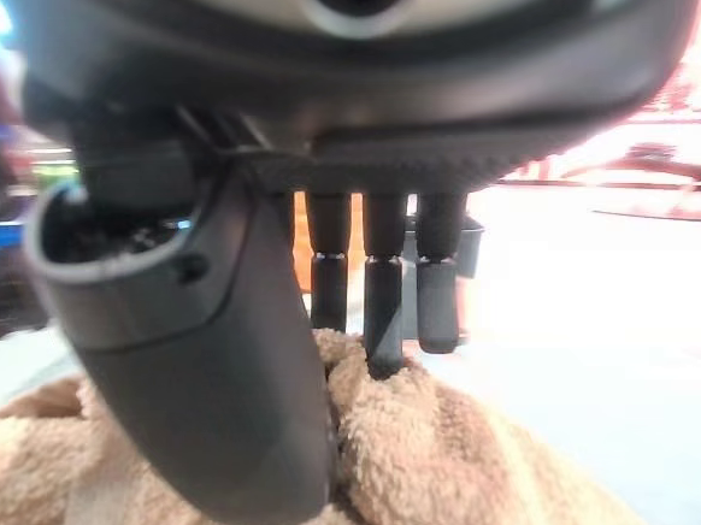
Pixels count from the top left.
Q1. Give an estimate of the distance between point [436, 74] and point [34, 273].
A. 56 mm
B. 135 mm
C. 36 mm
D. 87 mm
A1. A

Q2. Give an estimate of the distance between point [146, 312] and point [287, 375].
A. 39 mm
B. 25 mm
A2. B

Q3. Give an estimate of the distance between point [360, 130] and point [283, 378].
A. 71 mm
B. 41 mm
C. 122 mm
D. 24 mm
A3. B

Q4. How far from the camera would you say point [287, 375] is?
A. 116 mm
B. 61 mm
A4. B

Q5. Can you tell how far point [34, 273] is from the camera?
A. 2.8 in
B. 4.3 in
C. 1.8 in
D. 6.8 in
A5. C

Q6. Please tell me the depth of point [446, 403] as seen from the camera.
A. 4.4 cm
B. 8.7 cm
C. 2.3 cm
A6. B

